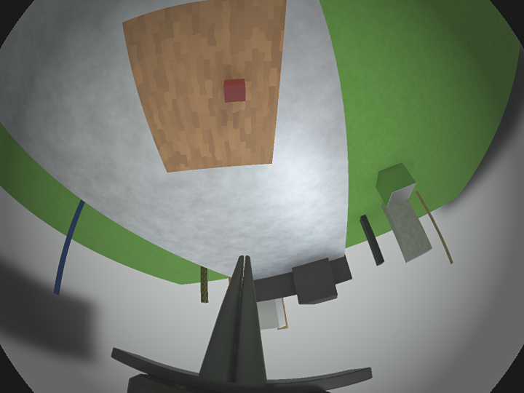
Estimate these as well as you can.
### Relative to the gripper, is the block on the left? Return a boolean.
true

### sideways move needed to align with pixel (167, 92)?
6.2 inches left

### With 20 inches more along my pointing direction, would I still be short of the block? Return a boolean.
false

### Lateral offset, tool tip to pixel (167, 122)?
7.0 inches left

